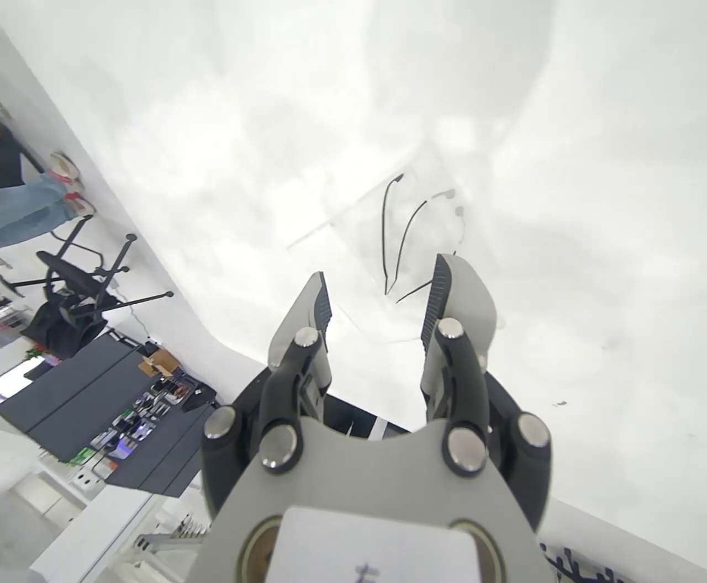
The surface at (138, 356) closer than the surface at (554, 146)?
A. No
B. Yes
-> A
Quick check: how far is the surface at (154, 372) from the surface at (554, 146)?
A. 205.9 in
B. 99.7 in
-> A
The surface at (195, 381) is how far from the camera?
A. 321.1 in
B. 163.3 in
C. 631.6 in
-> B
